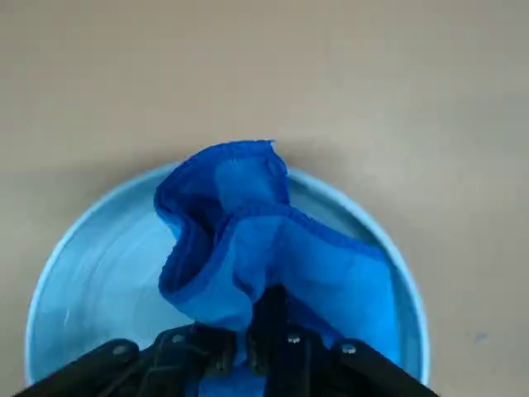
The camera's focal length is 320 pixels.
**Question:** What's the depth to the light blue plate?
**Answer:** Its depth is about 169 mm.

